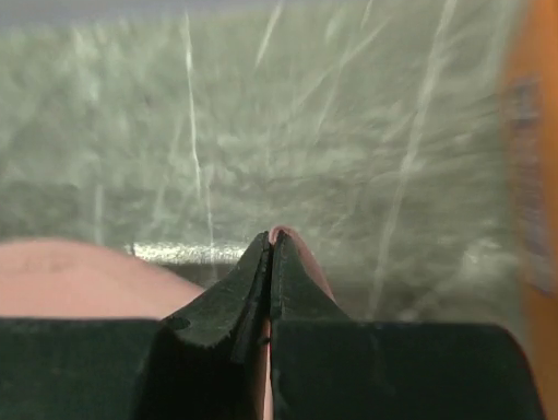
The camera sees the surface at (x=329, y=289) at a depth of 13.0 in.
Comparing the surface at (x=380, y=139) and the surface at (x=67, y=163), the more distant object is the surface at (x=67, y=163).
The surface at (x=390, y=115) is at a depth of 13.4 in.
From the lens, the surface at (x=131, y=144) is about 15.6 in away.
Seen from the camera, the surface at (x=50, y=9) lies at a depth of 16.5 in.
